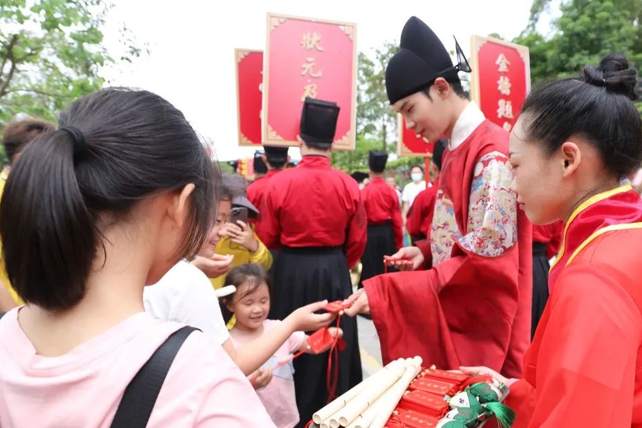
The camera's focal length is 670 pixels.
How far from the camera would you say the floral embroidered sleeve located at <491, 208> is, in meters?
About 1.447 meters

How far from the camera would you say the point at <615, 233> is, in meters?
About 1.029 meters

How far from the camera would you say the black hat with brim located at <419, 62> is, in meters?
About 1.656 meters

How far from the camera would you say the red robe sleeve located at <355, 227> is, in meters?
About 2.545 meters

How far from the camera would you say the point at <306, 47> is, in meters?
About 2.659 meters

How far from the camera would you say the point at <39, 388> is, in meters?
About 0.780 meters

